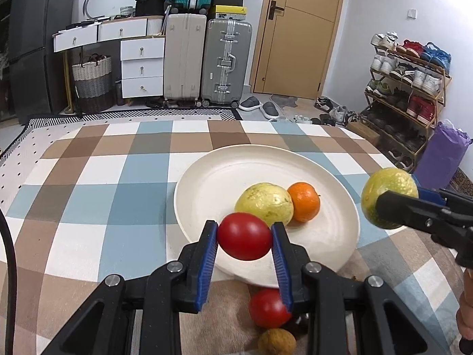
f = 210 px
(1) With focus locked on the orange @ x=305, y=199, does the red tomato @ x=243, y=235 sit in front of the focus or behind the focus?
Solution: in front of the focus
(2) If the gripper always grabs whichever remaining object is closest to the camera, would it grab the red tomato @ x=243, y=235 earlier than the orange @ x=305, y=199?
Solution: yes
